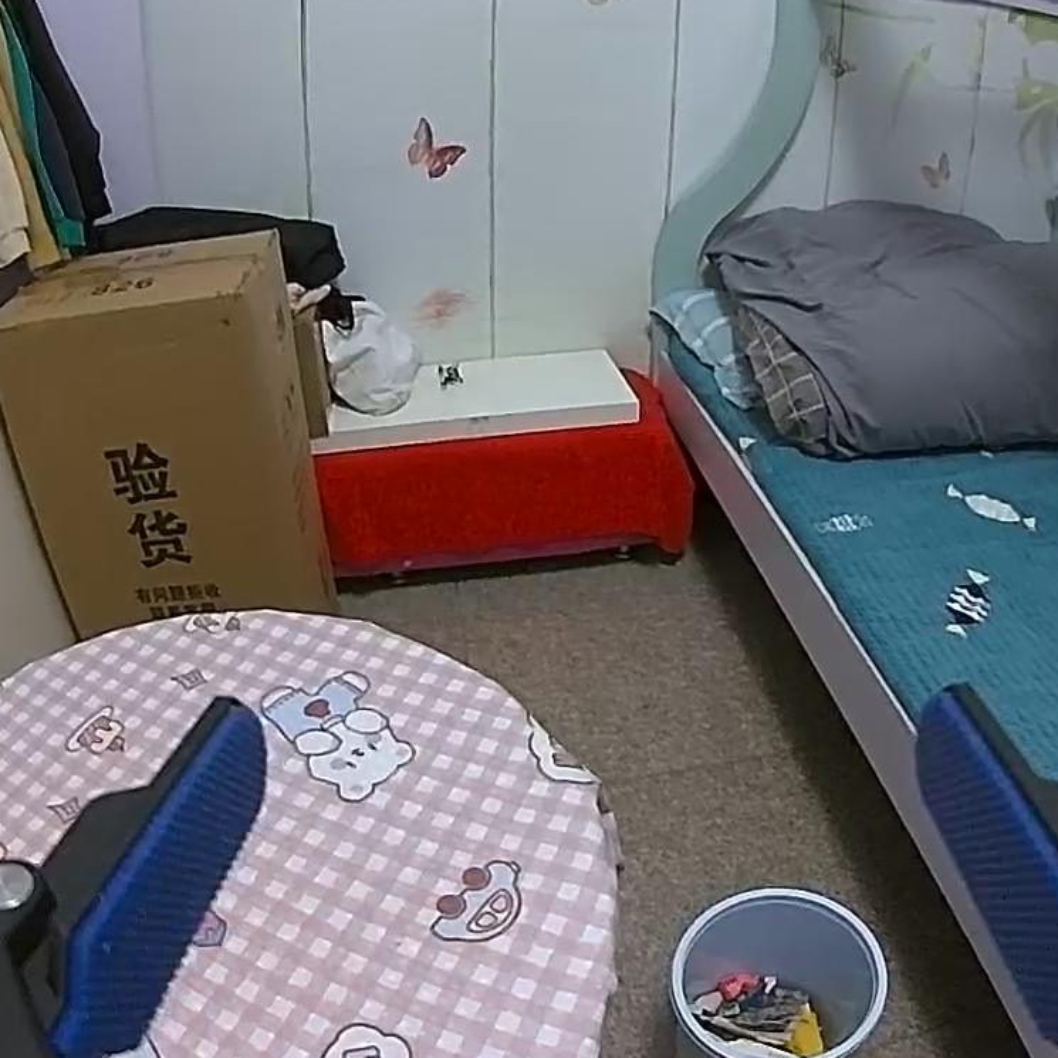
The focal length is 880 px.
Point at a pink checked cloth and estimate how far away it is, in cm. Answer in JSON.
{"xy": [378, 1030], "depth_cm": 39.8}
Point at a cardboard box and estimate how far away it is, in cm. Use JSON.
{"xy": [323, 395], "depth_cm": 169.1}
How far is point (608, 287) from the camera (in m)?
2.01
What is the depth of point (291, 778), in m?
0.56
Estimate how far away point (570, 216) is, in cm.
190.7
